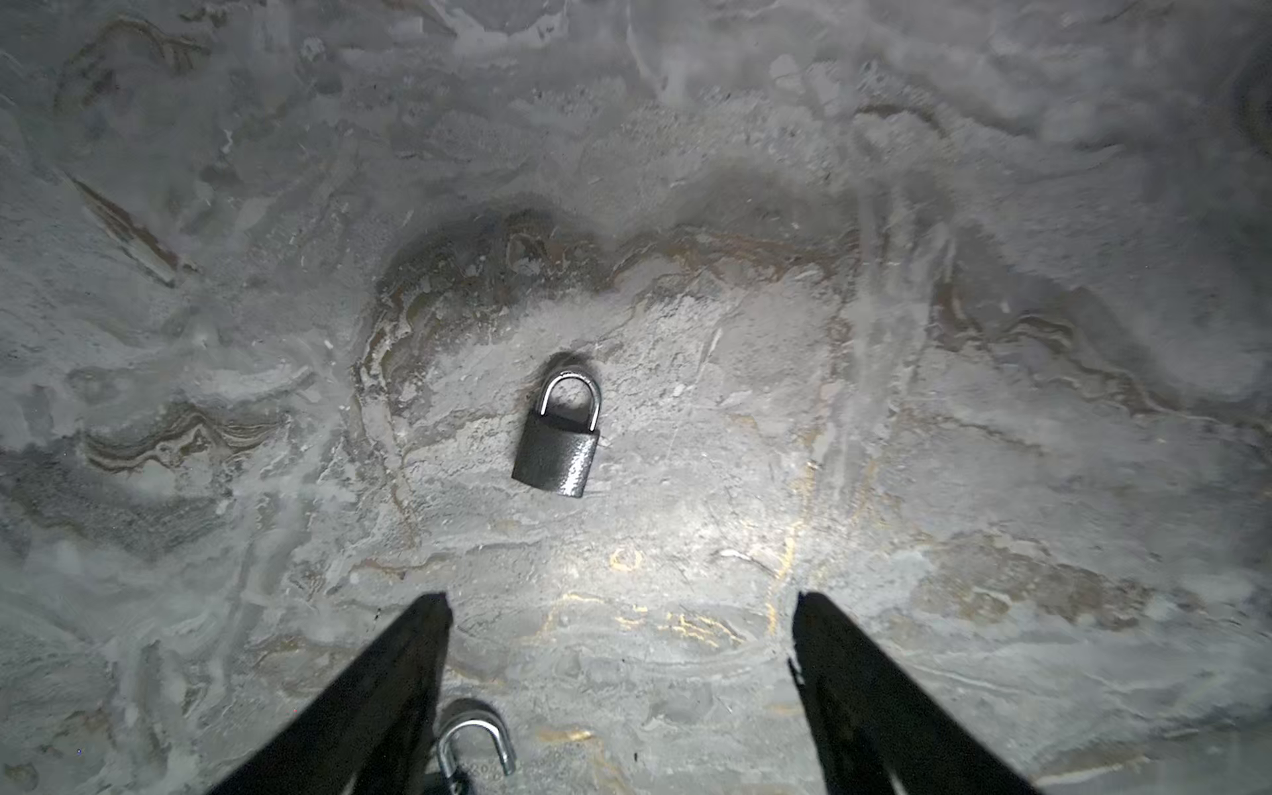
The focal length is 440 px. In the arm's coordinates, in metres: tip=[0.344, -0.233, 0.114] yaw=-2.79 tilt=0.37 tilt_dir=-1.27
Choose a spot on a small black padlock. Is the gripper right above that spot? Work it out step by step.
Small black padlock: at (557, 448)
Where the gripper would land: (616, 468)
Error right in the image ≈ -0.026 m
Error up in the image ≈ 0.012 m
Image right, in the arm's axes = (cos(yaw), sin(yaw)) = (cos(-2.79), sin(-2.79)) = (-0.939, -0.344)
Image up, in the arm's axes = (-sin(yaw), cos(yaw)) = (0.344, -0.939)
Move = error right · image right + error up · image up = -0.026 · (-0.939, -0.344) + 0.012 · (0.344, -0.939) = (0.029, -0.002) m
Goal = tip + move = (0.344, -0.233) + (0.029, -0.002) = (0.373, -0.235) m
Length of the move = √(0.029² + (-0.002)²) = 0.029 m
Lined up (within 0.02 m)? 0.029 ≥ 0.02, so no
